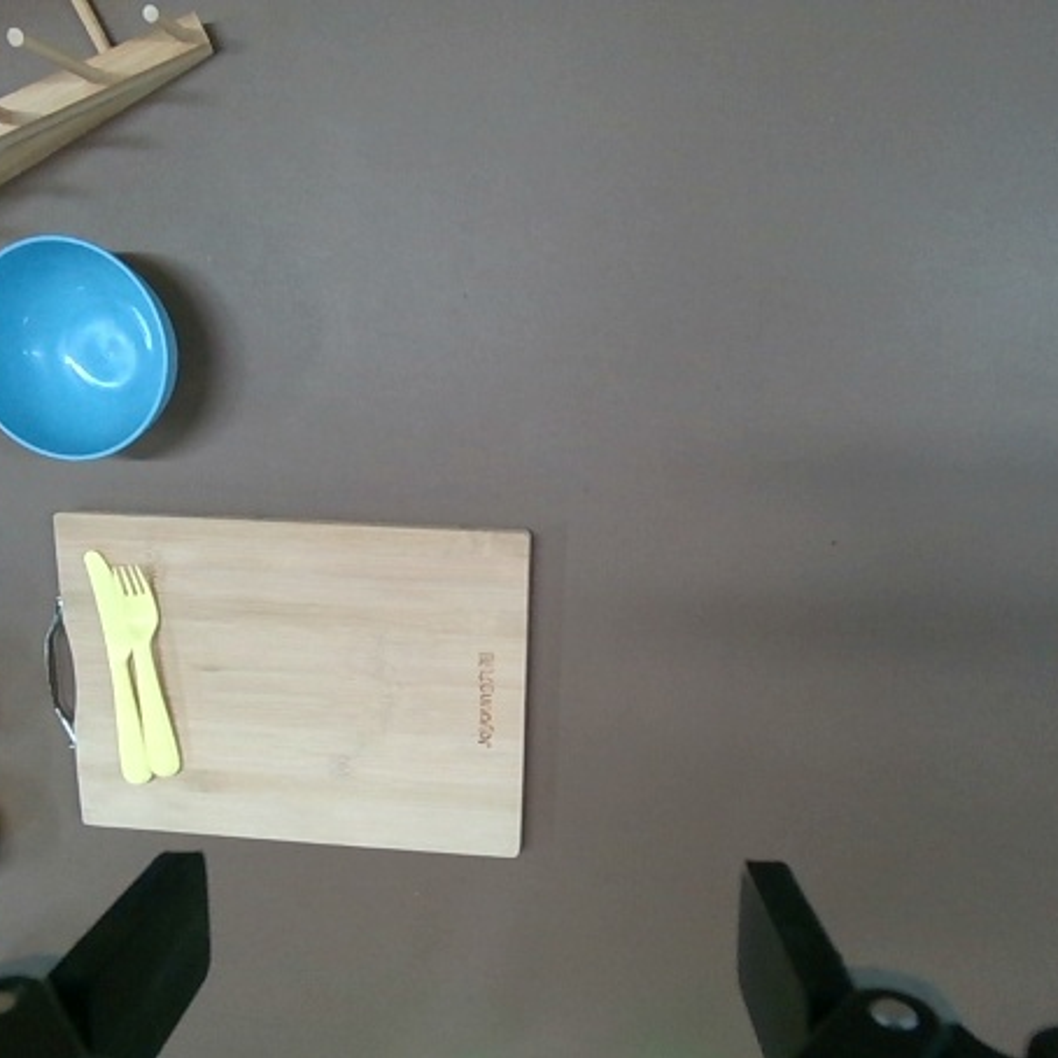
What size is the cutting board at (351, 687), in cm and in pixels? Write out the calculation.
Actual span ≈ 32.5 cm
Endpoints: (76, 676), (525, 694)
Span in pixels = sqrt((525 - 76)^2 + (694 - 676)^2) = 449 px
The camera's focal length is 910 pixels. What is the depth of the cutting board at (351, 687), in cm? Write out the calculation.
Distance from the camera = focal length * actual span / span in pixels = 910 * 32.5 / 449 = 65.9 cm
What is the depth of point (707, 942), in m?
0.671
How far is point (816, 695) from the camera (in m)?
0.622
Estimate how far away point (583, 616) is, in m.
0.621
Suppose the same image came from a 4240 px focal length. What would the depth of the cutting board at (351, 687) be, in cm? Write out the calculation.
Distance from the camera = focal length * actual span / span in pixels = 4240 * 32.5 / 449 = 306.9 cm
